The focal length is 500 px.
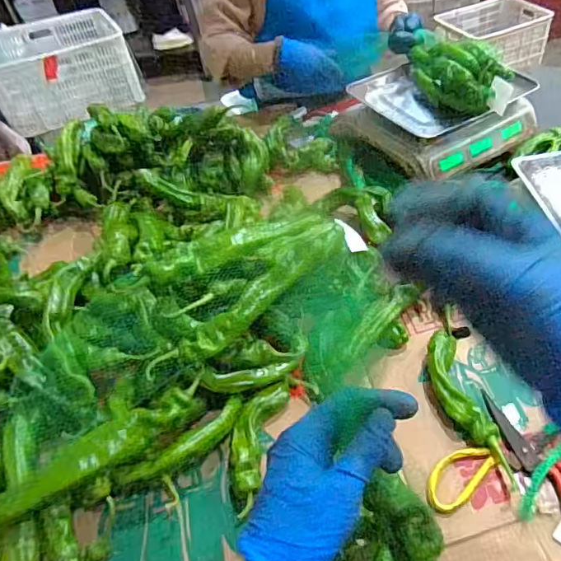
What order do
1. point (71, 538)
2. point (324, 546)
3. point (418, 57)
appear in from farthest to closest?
point (418, 57), point (71, 538), point (324, 546)

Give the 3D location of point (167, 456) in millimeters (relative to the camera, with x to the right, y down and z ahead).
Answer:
(-121, 202, 600)

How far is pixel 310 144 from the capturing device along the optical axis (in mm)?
1071

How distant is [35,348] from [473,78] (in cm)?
78.7

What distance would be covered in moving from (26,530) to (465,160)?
2.793ft

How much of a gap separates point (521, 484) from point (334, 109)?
92.2 centimetres

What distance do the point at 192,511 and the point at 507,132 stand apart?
87.2cm

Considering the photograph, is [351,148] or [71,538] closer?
[71,538]

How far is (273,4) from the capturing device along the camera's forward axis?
3.567 feet

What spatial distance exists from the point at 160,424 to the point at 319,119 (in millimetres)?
827

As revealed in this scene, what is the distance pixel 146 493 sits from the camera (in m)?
0.634

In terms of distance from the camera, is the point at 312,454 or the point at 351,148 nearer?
the point at 312,454

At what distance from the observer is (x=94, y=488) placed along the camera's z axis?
585 millimetres

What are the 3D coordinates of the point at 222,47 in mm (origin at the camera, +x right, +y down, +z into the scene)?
(-112, -512, 1142)

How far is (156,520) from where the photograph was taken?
0.615 m

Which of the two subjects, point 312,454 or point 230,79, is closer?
point 312,454

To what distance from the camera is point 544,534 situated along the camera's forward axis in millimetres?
512

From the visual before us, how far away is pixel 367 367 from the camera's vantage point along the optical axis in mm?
704

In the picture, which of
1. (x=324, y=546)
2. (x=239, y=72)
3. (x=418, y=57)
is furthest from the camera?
(x=239, y=72)

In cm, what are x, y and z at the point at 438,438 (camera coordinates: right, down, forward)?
(20.8, 20.5, 61.7)

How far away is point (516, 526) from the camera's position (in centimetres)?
52.5

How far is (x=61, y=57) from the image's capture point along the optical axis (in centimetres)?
242.7

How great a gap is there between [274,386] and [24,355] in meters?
0.311
